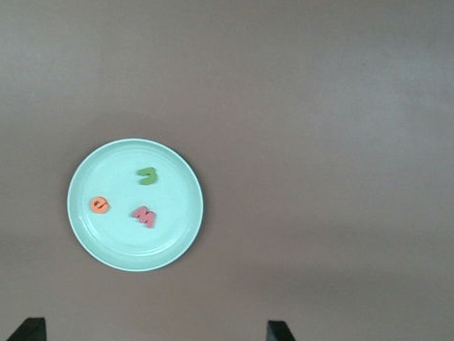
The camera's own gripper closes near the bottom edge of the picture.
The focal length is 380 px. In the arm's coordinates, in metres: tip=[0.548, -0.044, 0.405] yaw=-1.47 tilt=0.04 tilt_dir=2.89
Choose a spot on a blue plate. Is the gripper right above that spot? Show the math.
Blue plate: pixel (118, 238)
Spot straight below the gripper: (178, 190)
Gap right in the image ≈ -0.093 m
Gap up in the image ≈ -0.074 m
Image right, in the arm's axes = (cos(yaw), sin(yaw)) = (cos(-1.47), sin(-1.47)) = (0.101, -0.995)
Image up, in the arm's axes = (-sin(yaw), cos(yaw)) = (0.995, 0.101)
Move = gap right * image right + gap up * image up = -0.093 * (0.101, -0.995) + (-0.074) * (0.995, 0.101) = (-0.083, 0.085) m
Target = tip + move = (0.548, -0.044) + (-0.083, 0.085) = (0.465, 0.041) m
Distance to move = sqrt((-0.083)^2 + 0.085^2) = 0.119 m
Lined up (within 0.02 m)? 0.119 >= 0.02, so no
